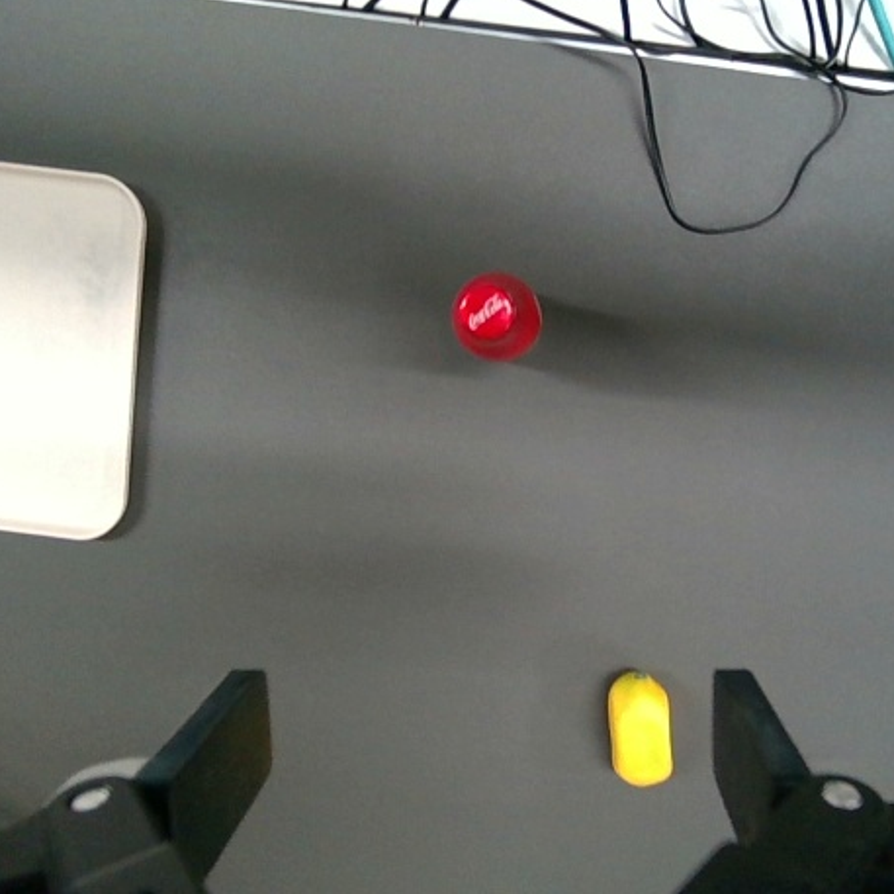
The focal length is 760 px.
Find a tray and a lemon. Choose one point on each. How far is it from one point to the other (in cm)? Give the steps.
Tray: at (2, 374), depth ≈ 55.3 cm
Lemon: at (638, 728), depth ≈ 52.7 cm
Offset in the image plane ≈ 53.0 cm
Depth offset = 55.3 − 52.7 = 2.6 cm
Straight-line distance = √(offset in the image plane² + depth offset²) = √(53.0² + 2.6²) = 53.1 cm
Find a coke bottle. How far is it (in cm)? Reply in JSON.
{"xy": [499, 317], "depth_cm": 36.3}
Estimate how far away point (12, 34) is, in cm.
53.0
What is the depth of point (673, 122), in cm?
53.0
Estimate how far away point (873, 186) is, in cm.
53.3
